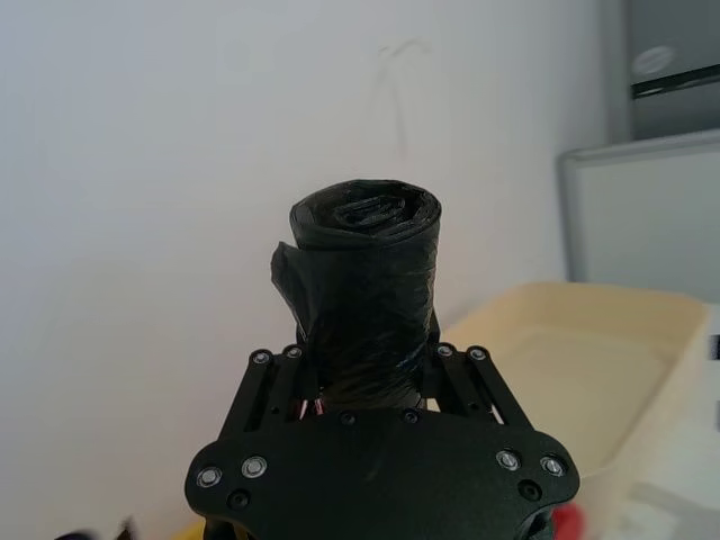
camera depth of point <278, 379> = 141 millimetres.
estimated depth of point <161, 105> = 393 millimetres.
greater camera distance (point <285, 522>, point <375, 34>) = Point <375, 34>.
point <462, 297> depth value = 679 millimetres.
point <324, 288> observed depth = 133 millimetres.
